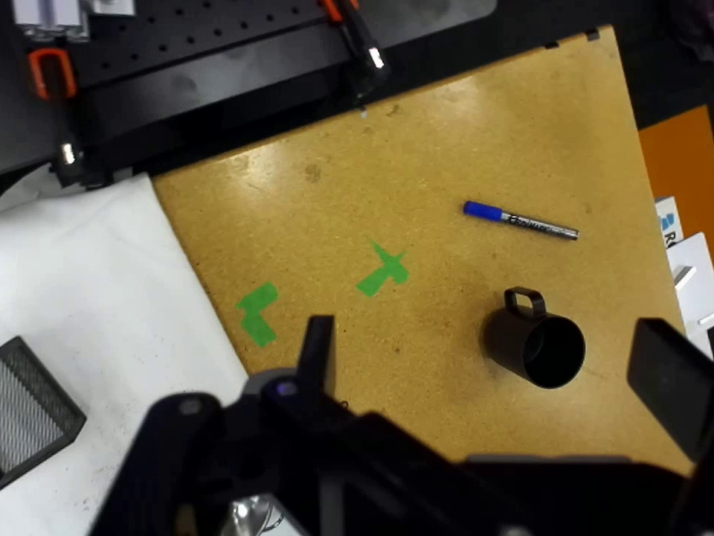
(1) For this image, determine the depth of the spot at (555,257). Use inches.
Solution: Maybe 27.9 in.
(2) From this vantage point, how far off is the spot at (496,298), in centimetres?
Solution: About 69.3 cm from the camera.
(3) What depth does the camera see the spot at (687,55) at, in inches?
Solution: I'd say 60.0 in.
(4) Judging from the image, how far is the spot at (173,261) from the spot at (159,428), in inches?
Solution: It's about 20.3 in.
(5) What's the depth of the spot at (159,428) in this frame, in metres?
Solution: The spot at (159,428) sits about 0.102 m away.
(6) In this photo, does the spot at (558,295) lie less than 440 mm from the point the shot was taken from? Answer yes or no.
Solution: No.
